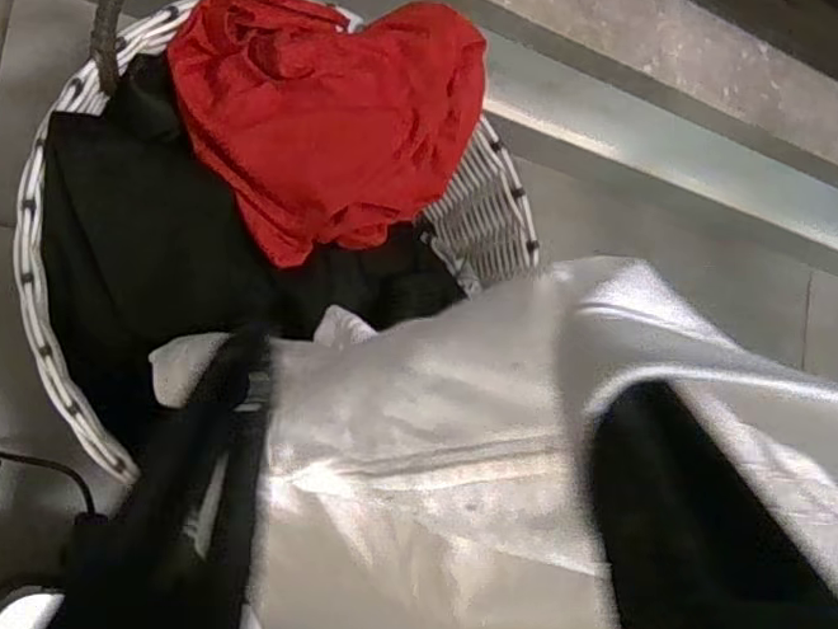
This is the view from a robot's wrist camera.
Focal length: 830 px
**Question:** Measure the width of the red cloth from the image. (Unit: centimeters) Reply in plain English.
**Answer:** The physical width of the red cloth comes out to 19 centimetres.

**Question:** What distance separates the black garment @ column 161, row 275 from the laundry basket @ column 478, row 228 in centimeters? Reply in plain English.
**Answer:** The straight-line distance between the black garment @ column 161, row 275 and the laundry basket @ column 478, row 228 is 28 centimetres.

